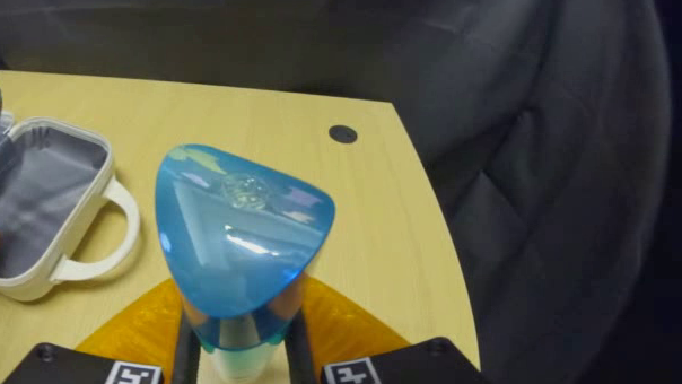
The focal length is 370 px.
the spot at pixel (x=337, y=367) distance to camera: 8.8cm
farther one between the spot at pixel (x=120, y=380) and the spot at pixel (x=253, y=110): the spot at pixel (x=253, y=110)
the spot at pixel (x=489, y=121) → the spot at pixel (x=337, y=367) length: 98.4cm
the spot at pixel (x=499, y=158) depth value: 106.7cm
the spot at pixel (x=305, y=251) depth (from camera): 7.4cm
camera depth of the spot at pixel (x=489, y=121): 94.5cm
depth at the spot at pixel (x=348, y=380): 8.2cm
